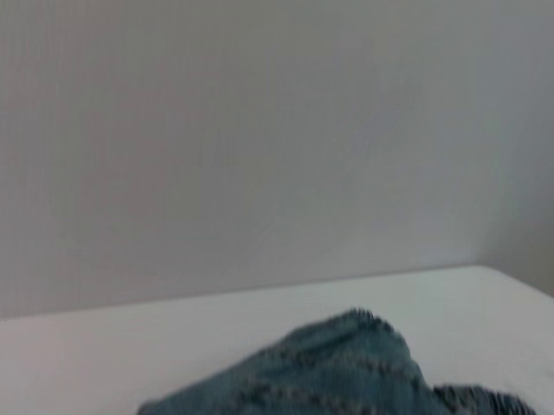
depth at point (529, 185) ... 742mm.
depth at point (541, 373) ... 475mm.
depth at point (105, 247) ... 431mm.
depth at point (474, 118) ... 623mm.
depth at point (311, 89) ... 481mm.
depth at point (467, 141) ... 631mm.
